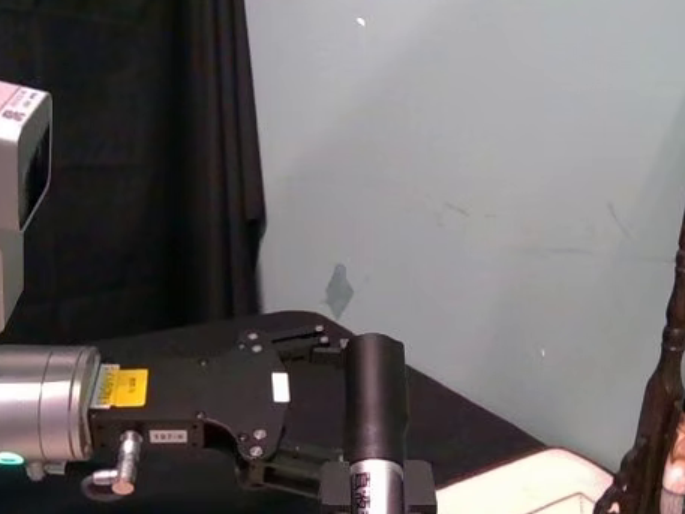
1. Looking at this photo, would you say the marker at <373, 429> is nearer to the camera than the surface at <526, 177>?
Yep
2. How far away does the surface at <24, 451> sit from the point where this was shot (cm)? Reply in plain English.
The z-distance from the camera to the surface at <24, 451> is 26.6cm.
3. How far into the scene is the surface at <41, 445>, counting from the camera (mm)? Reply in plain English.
The camera is separated from the surface at <41, 445> by 265mm.
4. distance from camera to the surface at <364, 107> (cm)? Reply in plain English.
From where the picture was taken, the surface at <364, 107> is about 66.6cm away.
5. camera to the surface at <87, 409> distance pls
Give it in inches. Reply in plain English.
From the viewpoint of this photo, the surface at <87, 409> is 10.7in away.
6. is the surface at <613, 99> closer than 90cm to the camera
Yep
